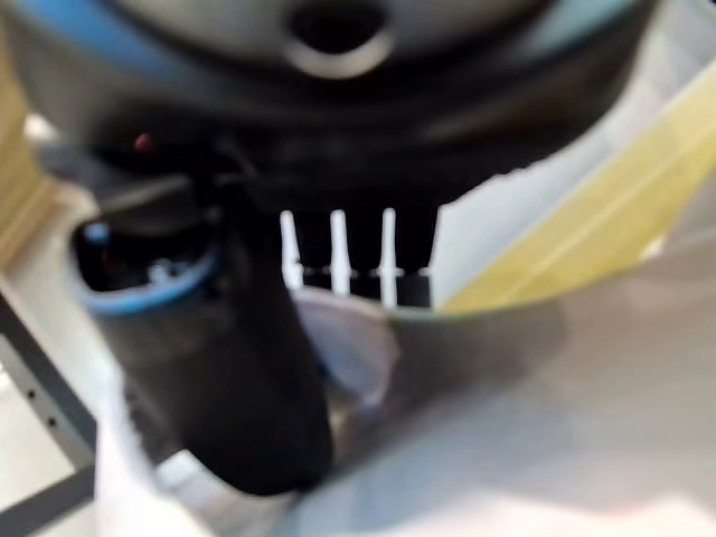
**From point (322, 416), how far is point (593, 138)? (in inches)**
9.4 in

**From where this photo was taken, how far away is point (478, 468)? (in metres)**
0.071 m

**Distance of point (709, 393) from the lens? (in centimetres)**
7.3 cm

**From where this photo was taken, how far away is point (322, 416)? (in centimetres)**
7.3 cm

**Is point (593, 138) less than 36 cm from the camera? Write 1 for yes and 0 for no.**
1

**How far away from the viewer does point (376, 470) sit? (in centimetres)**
7.7 cm

